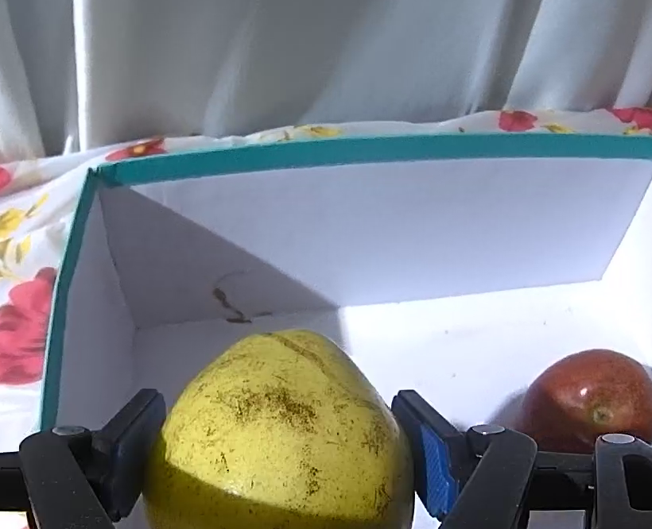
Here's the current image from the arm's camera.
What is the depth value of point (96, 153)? Point (96, 153) sits about 38.4 cm away.
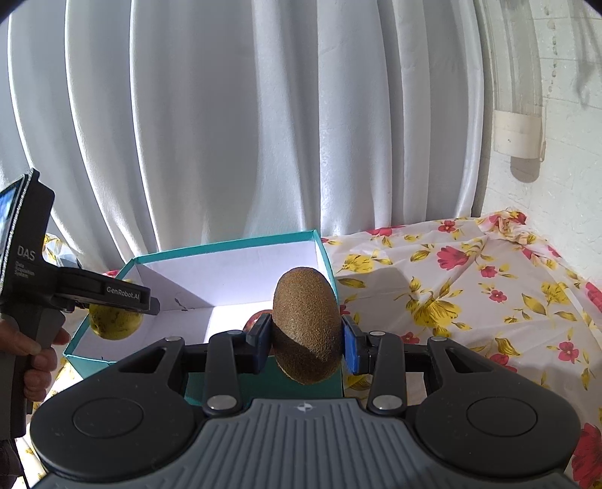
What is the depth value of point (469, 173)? Point (469, 173) sits about 54.1 cm away.
